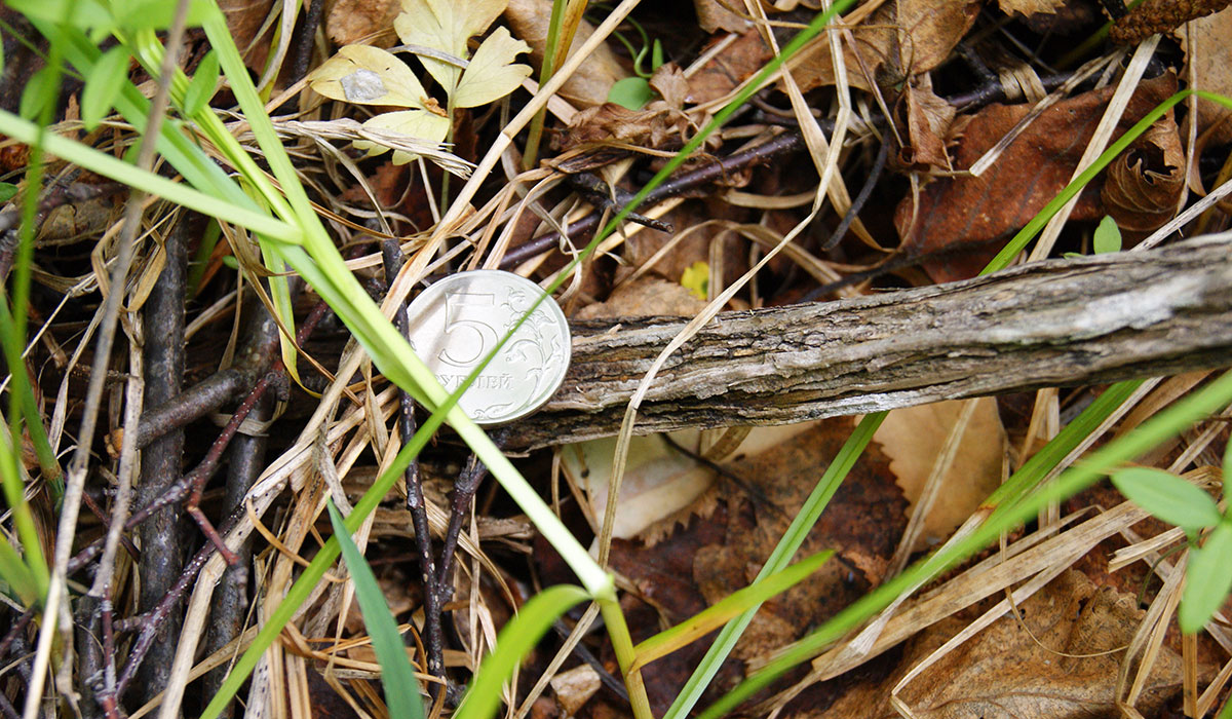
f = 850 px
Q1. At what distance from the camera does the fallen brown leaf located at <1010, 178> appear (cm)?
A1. 15.7

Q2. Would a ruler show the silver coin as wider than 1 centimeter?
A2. Yes.

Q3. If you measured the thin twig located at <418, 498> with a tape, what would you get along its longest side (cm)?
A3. 6.7

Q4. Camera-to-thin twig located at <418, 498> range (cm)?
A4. 12.6

